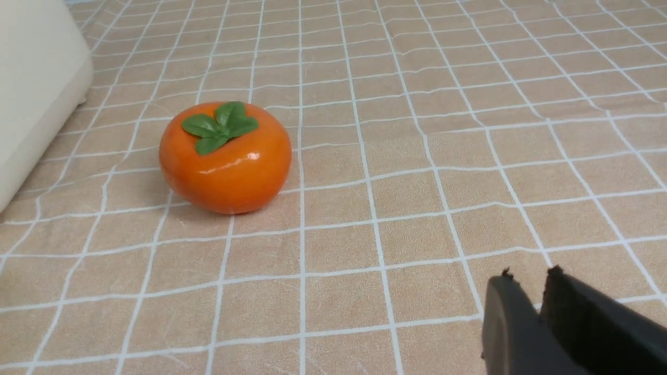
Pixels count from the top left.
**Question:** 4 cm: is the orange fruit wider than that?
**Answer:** yes

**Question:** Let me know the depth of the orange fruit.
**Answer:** Seen from the camera, the orange fruit lies at a depth of 29.5 cm.

